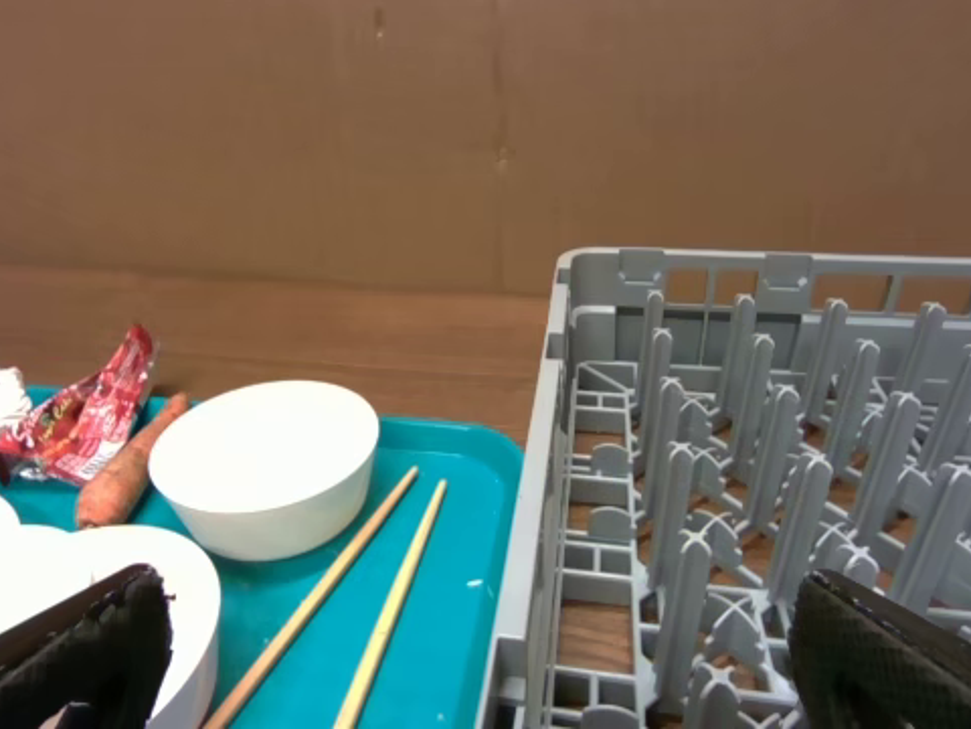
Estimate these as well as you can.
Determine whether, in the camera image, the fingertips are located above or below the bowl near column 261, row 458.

Below

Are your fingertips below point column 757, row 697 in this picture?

No

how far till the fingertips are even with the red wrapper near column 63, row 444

27.7 centimetres

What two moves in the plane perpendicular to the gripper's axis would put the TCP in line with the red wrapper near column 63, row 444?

Left by 26.2 centimetres and down by 14.6 centimetres

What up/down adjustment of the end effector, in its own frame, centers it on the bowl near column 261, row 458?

Down by 14.1 centimetres

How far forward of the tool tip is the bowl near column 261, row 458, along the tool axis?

25.5 centimetres

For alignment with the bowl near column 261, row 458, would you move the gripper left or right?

Left

